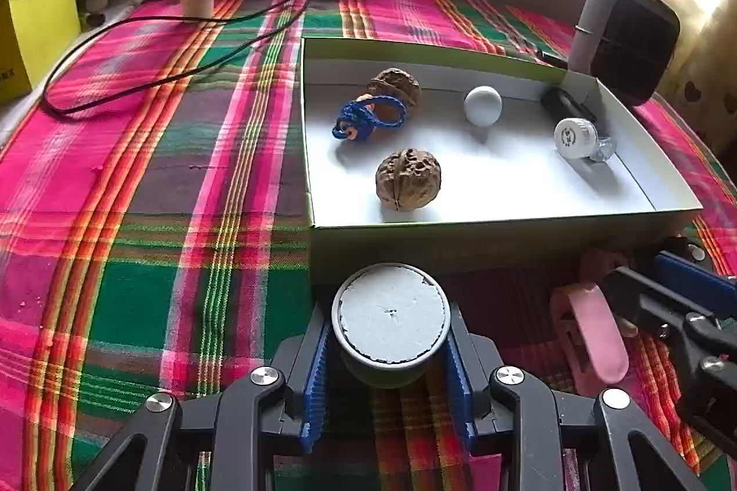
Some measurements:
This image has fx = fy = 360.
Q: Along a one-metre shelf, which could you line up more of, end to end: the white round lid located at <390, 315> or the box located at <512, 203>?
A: the white round lid
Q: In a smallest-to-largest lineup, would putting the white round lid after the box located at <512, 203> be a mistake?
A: yes
